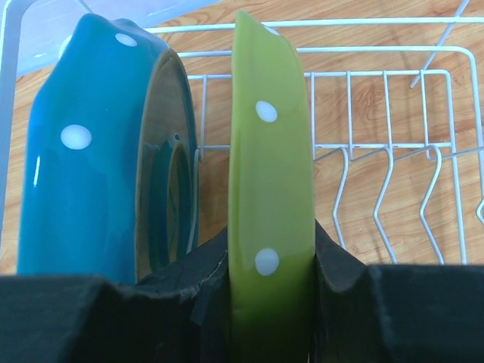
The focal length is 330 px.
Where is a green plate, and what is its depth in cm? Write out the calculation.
Pixel: (272, 222)
Edge pixels: (229, 186), (312, 186)
Size in the image = 312 − 229 = 83 px
Actual size ≈ 2.4 cm
Distance from the camera = focal length × actual size ÷ size in the image = 330 × 2.4 ÷ 83 = 9.5 cm
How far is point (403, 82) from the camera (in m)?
0.287
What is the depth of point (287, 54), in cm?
10.9
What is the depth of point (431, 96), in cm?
28.4
